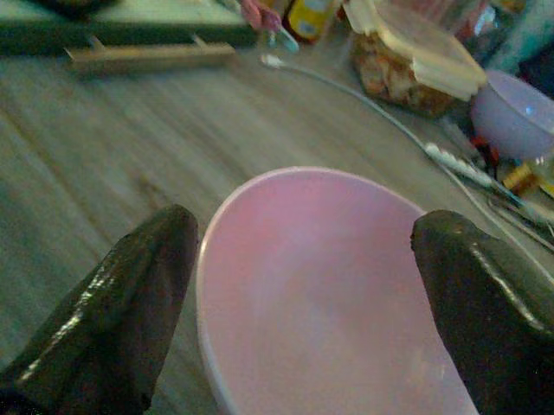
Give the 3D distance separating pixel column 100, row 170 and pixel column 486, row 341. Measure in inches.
7.2 in.
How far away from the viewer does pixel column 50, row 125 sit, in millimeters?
191 mm.
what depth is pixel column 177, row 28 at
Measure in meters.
0.276 m.
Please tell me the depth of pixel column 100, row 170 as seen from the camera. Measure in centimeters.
18.4 cm.
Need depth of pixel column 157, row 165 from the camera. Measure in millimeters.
201 mm.
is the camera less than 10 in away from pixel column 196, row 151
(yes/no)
Yes.
